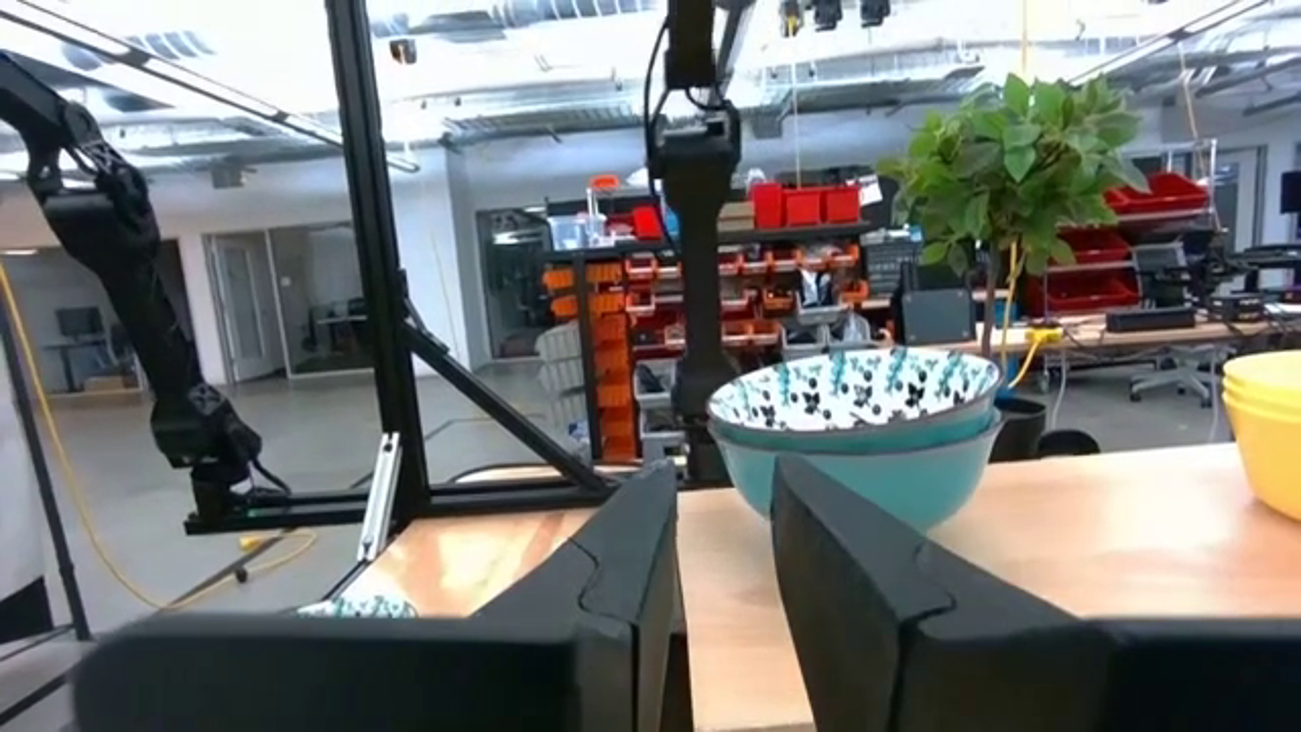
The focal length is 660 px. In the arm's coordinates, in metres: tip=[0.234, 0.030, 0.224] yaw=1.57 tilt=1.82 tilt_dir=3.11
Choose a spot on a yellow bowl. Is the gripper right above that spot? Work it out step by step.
Yellow bowl: pixel (1267, 428)
Going straight down, the gripper lands: below the image
Offset right in the image ≈ 0.240 m
Offset up in the image ≈ 0.158 m
Image right, in the arm's axes = (cos(yaw), sin(yaw)) = (cos(1.57), sin(1.57)) = (0.001, 1.000)
Image up, in the arm's axes = (-sin(yaw), cos(yaw)) = (-1.000, 0.001)
Move = offset right * image right + offset up * image up = 0.240 * (0.001, 1.000) + 0.158 * (-1.000, 0.001) = (-0.158, 0.240) m
New position = tip + move = (0.234, 0.030) + (-0.158, 0.240) = (0.076, 0.270) m
Distance to move = sqrt((-0.158)^2 + 0.240^2) = 0.287 m
Lined up (within 0.02 m)? 0.287 >= 0.02, so no
